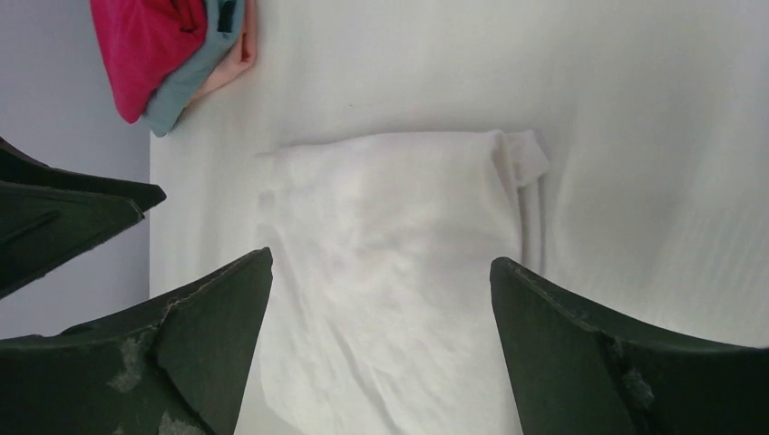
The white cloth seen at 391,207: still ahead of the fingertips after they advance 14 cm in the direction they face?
No.
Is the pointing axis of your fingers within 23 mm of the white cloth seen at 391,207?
No.
